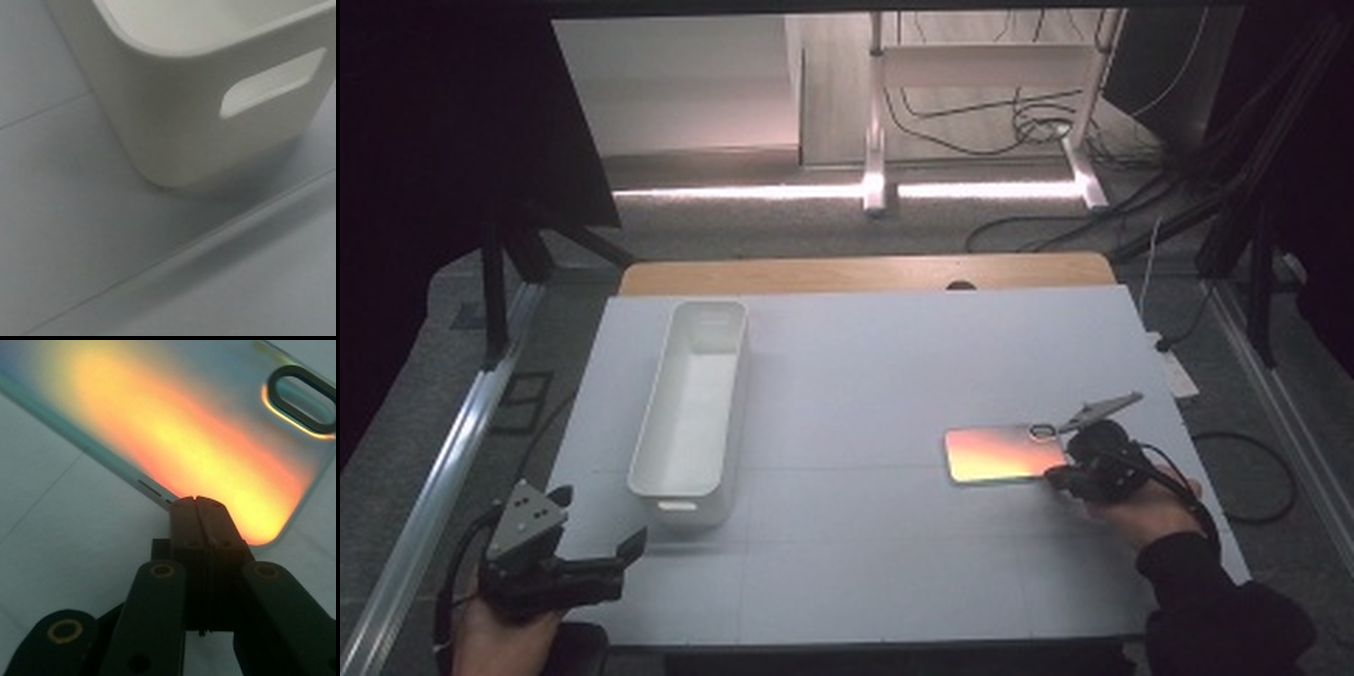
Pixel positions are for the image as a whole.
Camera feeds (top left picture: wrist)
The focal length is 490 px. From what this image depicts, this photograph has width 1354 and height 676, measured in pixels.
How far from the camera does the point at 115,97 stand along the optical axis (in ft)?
0.590

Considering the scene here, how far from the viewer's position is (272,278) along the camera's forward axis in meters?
0.195

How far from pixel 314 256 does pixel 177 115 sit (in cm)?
8.9

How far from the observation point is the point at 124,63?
14.0 cm

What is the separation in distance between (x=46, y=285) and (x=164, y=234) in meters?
0.051

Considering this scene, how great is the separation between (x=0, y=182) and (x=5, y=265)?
3.8 cm

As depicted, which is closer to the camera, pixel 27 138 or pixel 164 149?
pixel 164 149

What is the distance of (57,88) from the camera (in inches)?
9.52

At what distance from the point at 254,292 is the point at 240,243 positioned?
2.0cm

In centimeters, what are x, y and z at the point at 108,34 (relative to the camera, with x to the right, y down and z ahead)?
(-1.7, -3.9, 13.8)

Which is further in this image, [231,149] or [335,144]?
[335,144]

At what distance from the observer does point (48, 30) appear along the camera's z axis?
262mm

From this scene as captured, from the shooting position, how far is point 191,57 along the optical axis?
0.417 feet

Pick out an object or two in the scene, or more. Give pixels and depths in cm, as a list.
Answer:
- long white bin (180, 108): 15.2 cm

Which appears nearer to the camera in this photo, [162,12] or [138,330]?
[138,330]

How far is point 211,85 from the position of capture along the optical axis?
0.472 ft

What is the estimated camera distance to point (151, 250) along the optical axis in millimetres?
202

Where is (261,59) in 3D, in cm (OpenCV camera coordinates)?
(2.8, -3.2, 14.3)
